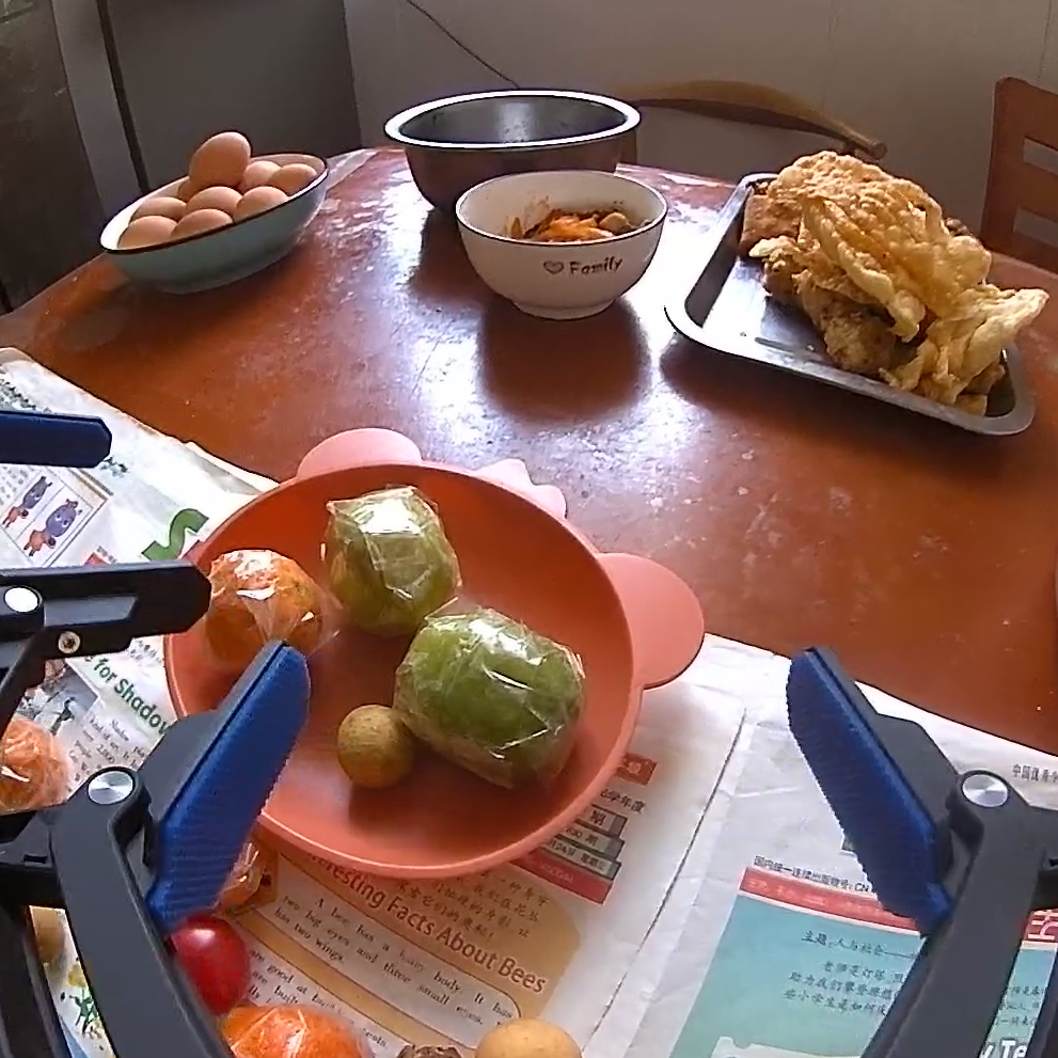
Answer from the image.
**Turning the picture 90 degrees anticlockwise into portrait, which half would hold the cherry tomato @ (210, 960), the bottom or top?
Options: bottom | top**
bottom

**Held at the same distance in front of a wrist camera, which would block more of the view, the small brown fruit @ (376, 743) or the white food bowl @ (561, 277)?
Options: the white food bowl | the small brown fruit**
the white food bowl

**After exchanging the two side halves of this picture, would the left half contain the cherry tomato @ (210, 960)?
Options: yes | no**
no

